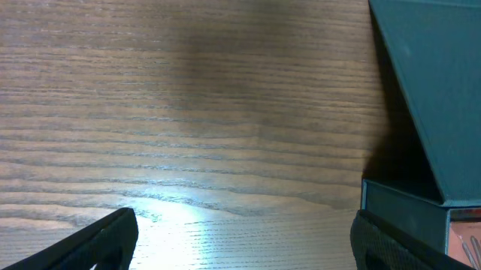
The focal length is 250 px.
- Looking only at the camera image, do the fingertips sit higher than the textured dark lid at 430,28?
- No.
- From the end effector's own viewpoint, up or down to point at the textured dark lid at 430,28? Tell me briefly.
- It has to go up to point at the textured dark lid at 430,28.
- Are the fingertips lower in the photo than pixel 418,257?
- No.
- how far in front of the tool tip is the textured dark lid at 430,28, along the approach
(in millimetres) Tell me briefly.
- That'd be 161 millimetres.
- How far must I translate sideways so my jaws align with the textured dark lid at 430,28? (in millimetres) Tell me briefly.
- Just about 165 millimetres to the right.
